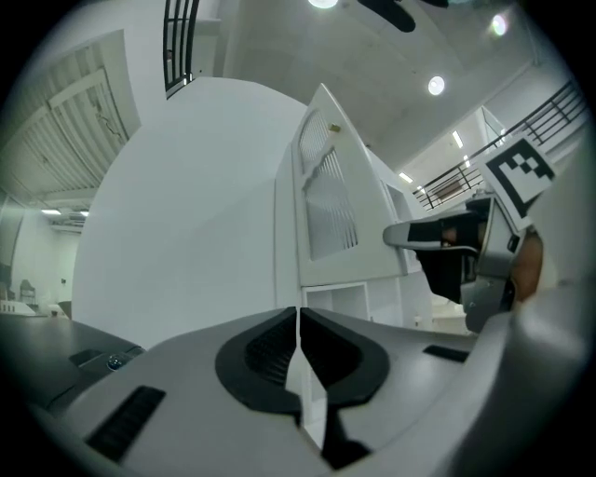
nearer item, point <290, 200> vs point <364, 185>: point <364, 185>
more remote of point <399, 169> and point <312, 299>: point <399, 169>
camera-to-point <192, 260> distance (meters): 0.521
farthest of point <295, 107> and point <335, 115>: point <295, 107>
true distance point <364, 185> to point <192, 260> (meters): 0.669
